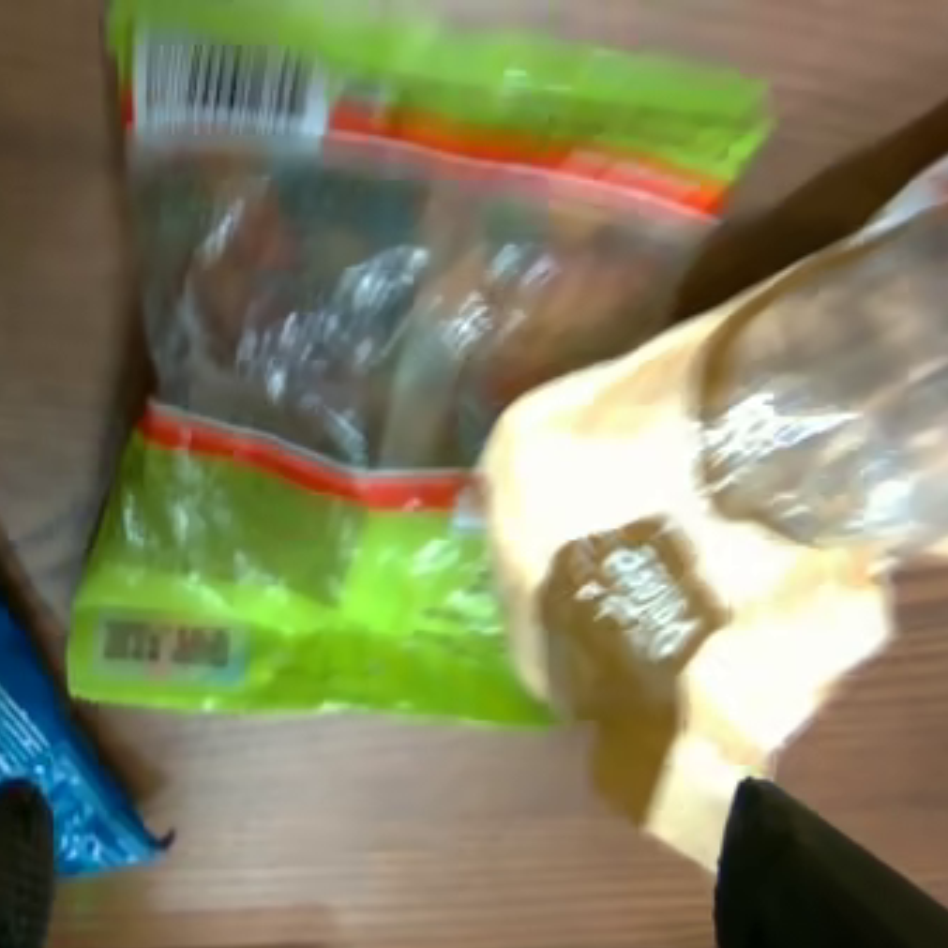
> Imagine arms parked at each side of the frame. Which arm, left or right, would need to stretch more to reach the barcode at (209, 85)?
Right.
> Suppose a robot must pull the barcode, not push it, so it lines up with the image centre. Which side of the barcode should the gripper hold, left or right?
Right.
